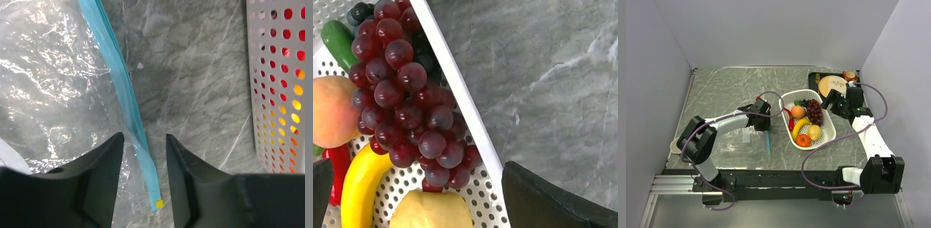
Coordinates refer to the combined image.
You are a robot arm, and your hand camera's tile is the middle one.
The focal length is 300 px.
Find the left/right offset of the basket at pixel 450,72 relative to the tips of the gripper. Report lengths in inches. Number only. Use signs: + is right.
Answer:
0.8
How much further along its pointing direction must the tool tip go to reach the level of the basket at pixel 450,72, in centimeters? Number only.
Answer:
7.5
